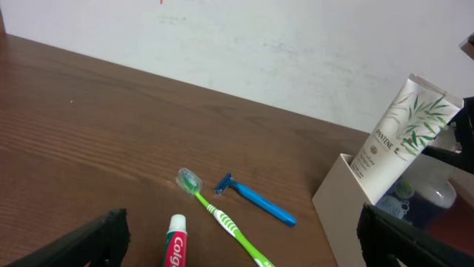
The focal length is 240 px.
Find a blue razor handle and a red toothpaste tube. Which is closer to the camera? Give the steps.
Blue razor handle: at (247, 193), depth ≈ 32.6 cm
Red toothpaste tube: at (176, 236), depth ≈ 23.9 cm
Comparison: 23.9 < 32.6
Closer to the camera: red toothpaste tube
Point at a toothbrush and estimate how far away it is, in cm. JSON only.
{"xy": [188, 181], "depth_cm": 31.5}
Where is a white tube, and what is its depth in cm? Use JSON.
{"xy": [424, 107], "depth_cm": 23.2}
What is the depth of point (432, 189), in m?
0.248
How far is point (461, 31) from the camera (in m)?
0.513
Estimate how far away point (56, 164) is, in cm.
29.7
